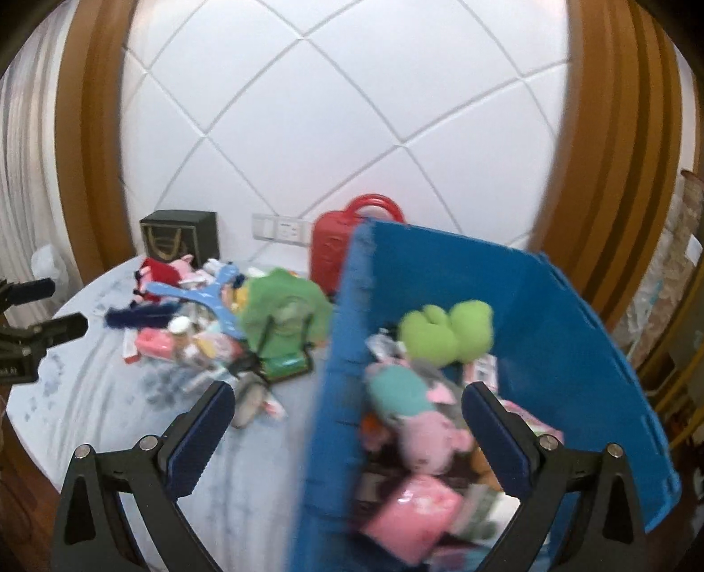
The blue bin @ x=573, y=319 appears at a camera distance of 338 millimeters.
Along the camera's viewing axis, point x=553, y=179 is 543 millimeters out.
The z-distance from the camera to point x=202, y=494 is 281 millimeters.
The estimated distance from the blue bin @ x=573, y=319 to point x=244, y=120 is 866 millimeters.
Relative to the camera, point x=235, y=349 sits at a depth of 502 millimeters.
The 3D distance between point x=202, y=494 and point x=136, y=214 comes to 983 millimeters.
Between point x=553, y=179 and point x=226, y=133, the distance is 894 millimeters.
